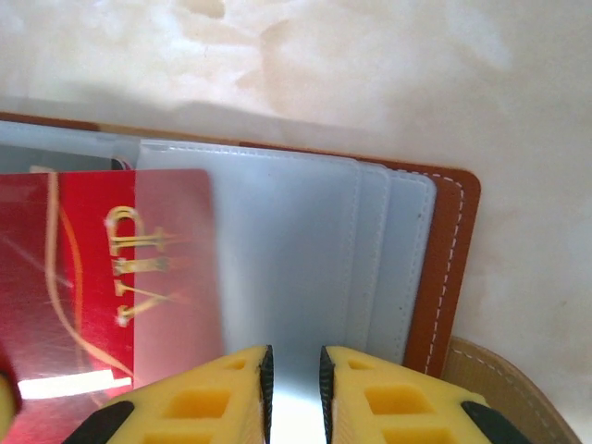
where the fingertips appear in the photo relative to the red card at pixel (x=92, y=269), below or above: below
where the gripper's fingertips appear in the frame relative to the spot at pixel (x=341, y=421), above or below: above
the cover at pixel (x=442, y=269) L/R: right
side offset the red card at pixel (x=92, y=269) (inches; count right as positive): -1.9
